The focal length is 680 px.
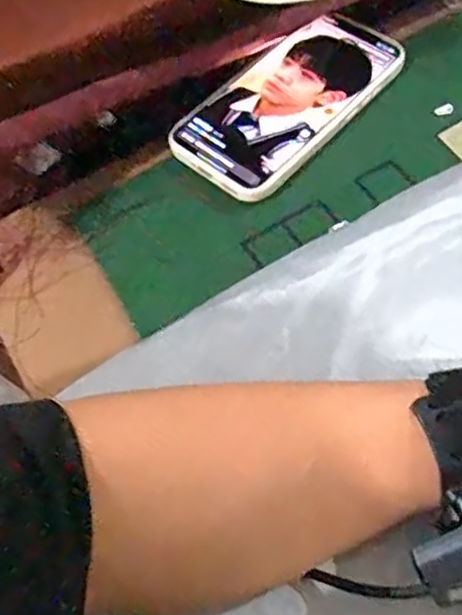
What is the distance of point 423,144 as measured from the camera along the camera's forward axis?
43.7cm

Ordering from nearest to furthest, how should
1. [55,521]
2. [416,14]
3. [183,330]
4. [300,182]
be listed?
[55,521], [183,330], [300,182], [416,14]

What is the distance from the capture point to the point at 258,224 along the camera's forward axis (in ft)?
1.36

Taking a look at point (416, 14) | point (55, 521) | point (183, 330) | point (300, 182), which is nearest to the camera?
point (55, 521)

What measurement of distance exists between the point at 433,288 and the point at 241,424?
0.538 feet

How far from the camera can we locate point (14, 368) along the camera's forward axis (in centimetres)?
39.6

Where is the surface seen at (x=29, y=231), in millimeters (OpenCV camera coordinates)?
(-124, -47, 423)

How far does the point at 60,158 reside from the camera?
1.395ft

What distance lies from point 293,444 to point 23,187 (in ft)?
0.79

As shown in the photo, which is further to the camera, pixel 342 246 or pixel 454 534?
pixel 342 246

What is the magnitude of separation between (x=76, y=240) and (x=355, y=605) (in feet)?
0.85

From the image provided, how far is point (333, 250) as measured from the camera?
39.3cm

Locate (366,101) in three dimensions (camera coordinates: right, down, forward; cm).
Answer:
(9.0, -13.7, 44.2)

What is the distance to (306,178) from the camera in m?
0.43

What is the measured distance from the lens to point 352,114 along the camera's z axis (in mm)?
436

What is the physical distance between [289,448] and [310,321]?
0.11 meters

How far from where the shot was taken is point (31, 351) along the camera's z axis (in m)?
0.40

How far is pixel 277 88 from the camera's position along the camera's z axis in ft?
1.47

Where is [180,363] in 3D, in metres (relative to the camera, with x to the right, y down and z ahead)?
(-0.028, 0.031, 0.381)

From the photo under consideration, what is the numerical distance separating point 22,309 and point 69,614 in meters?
0.18

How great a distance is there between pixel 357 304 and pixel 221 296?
79mm

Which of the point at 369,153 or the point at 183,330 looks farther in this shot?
the point at 369,153

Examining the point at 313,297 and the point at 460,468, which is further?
the point at 313,297
